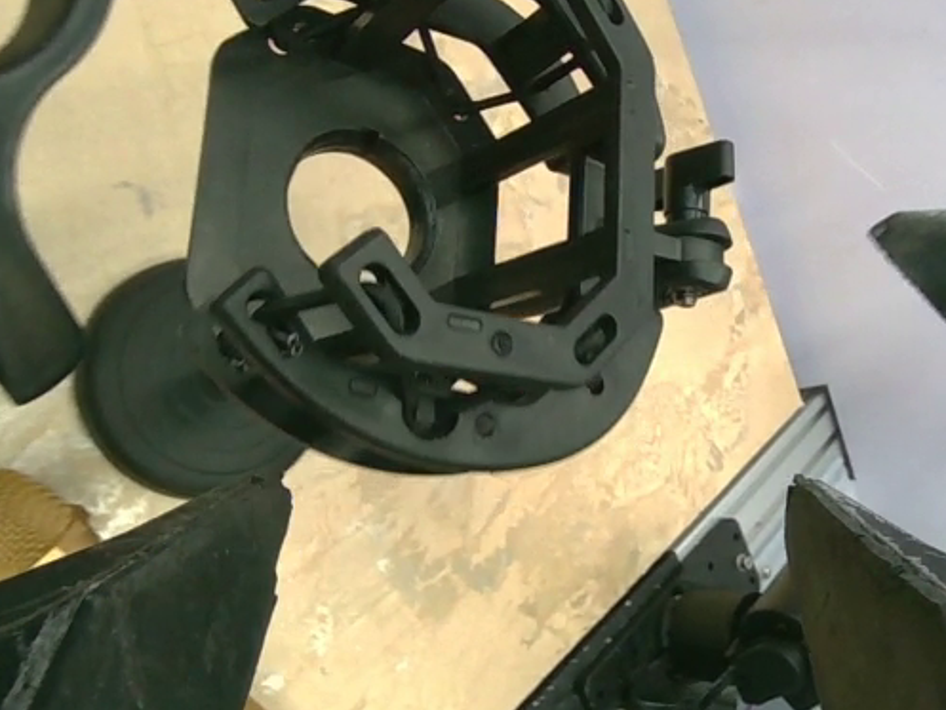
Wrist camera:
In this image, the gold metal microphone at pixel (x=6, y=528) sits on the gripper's left.
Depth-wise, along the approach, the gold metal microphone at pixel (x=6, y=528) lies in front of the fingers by 6.1 centimetres.
